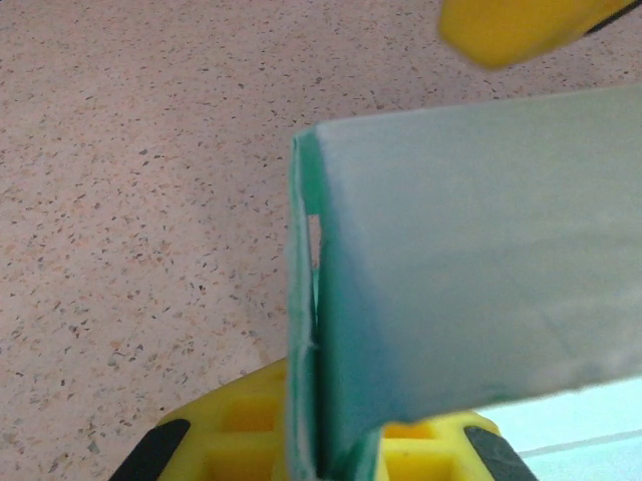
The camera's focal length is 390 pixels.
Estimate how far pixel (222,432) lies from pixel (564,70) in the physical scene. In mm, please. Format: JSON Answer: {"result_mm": 268}
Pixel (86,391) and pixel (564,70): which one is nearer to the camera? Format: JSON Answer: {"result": "pixel (86,391)"}
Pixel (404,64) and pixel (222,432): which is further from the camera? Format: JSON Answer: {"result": "pixel (404,64)"}
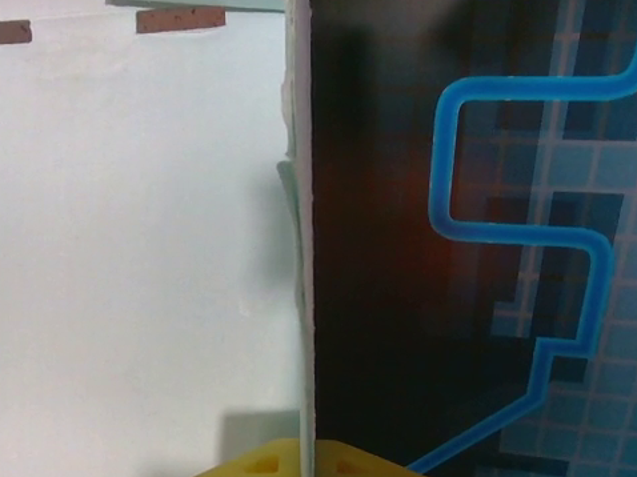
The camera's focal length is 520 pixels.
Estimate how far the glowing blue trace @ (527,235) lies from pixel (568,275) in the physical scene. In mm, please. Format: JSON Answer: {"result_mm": 50}
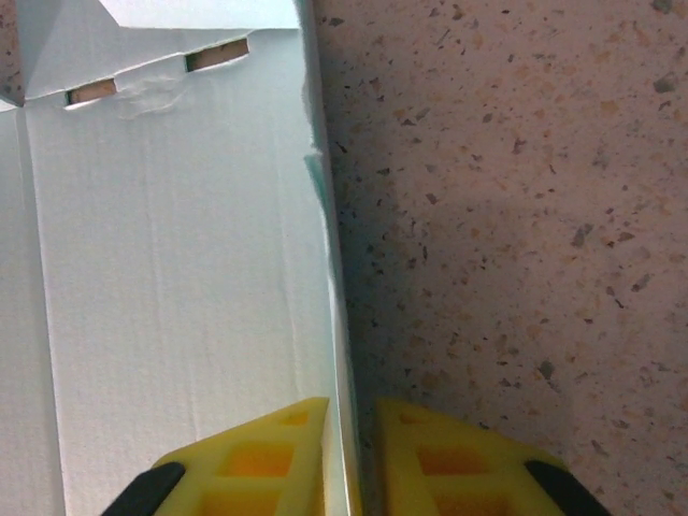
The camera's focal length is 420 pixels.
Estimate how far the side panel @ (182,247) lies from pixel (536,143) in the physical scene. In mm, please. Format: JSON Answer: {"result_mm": 97}
